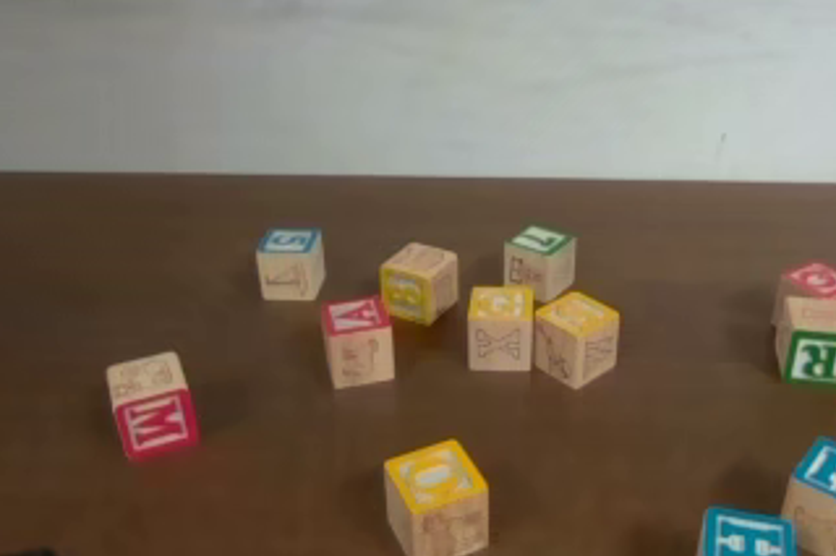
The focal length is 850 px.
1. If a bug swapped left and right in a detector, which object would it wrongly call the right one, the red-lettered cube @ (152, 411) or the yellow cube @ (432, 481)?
The red-lettered cube.
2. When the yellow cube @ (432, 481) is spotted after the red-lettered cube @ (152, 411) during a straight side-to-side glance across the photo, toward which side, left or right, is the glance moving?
Right.
